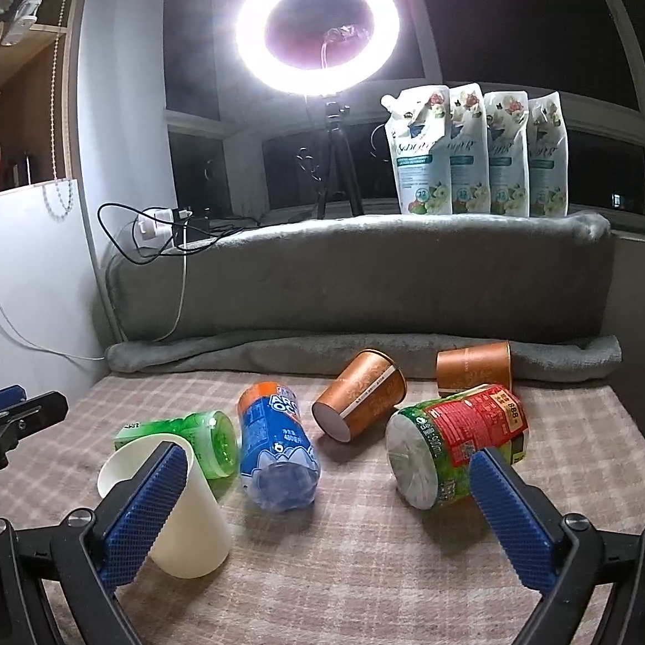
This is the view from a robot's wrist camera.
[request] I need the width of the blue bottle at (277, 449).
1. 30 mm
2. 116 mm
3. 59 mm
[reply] 3.
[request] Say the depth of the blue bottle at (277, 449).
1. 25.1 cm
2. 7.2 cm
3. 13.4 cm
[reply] 1.
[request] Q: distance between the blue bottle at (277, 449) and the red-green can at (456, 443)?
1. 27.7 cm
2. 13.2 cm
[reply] 2.
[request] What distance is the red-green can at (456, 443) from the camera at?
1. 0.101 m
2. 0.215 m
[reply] 2.
